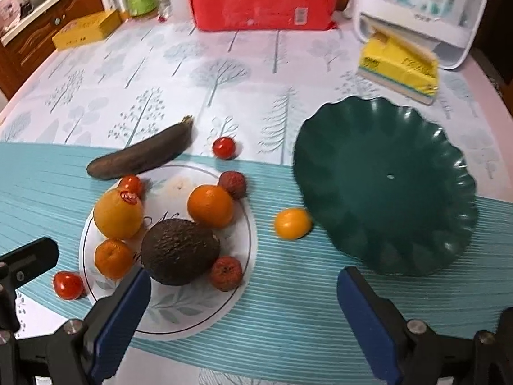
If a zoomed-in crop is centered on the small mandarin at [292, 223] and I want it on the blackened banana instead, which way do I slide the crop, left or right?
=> Left
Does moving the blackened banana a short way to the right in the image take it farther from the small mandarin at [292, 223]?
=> No
